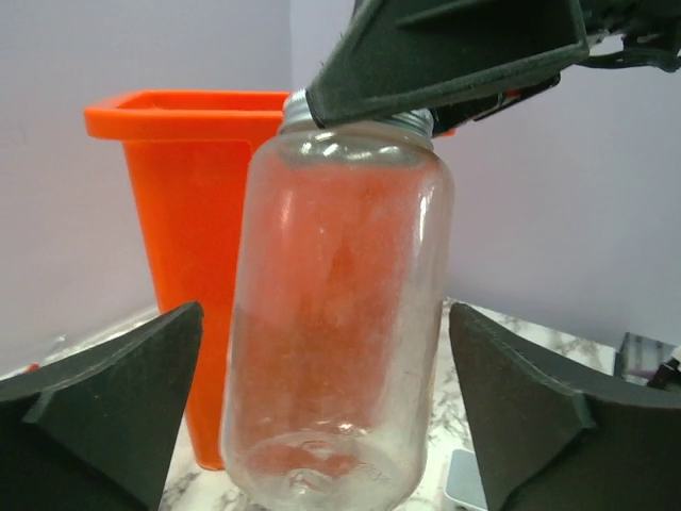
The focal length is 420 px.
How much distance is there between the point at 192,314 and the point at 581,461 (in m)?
0.116

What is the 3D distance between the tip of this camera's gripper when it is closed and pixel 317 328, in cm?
1.6

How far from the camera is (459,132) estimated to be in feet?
2.478

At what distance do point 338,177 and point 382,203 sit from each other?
0.017 metres

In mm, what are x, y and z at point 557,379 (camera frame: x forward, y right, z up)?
(81, 42, -23)

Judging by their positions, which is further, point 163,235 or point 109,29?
point 109,29

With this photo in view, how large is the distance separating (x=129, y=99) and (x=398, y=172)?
1.188 feet

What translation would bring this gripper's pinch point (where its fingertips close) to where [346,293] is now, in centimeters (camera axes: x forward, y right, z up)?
(-1.4, 0.7, 0.8)

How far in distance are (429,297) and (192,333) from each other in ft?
0.268

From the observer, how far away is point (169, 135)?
0.930 feet

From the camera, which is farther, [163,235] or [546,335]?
[546,335]

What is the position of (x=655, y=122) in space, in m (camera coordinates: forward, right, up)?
(0.598, 0.453, 0.200)

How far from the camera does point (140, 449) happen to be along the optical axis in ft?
0.340

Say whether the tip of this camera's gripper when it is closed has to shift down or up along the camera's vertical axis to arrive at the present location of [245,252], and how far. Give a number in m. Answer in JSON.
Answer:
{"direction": "up", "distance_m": 0.022}

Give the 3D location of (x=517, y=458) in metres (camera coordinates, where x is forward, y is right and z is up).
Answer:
(0.092, 0.039, -0.044)

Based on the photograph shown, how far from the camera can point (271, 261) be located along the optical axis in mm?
134

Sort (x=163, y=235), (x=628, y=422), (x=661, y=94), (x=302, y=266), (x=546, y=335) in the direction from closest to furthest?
(x=628, y=422) → (x=302, y=266) → (x=163, y=235) → (x=661, y=94) → (x=546, y=335)

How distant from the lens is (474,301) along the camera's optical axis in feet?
2.771

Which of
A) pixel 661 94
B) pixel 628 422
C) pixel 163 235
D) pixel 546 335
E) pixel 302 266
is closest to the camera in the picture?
pixel 628 422

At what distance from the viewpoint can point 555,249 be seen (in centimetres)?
73.4

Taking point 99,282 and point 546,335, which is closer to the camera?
point 99,282

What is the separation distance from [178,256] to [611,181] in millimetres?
654

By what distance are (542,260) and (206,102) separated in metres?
0.612

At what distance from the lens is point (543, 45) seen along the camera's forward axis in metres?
0.121

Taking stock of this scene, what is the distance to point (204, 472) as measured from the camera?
0.458 meters

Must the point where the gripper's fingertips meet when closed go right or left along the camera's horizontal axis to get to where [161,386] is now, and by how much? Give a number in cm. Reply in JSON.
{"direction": "left", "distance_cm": 4.4}

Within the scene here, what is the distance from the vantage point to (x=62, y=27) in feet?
1.785
